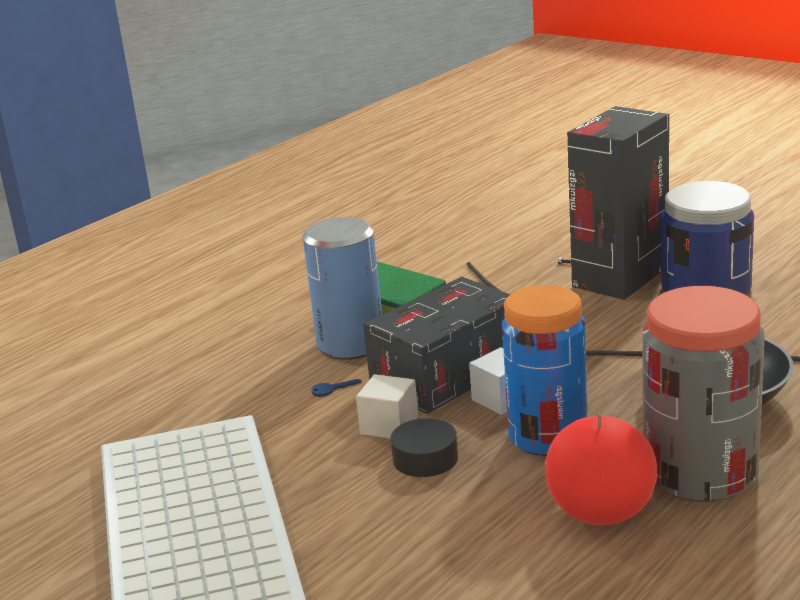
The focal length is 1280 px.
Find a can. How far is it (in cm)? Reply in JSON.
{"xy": [342, 284], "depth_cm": 117.1}
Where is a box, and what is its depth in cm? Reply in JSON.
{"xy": [437, 339], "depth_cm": 109.1}
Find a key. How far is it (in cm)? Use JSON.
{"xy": [329, 388], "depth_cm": 115.7}
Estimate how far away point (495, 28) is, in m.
4.938
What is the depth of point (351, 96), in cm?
478.7
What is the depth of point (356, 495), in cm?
100.6
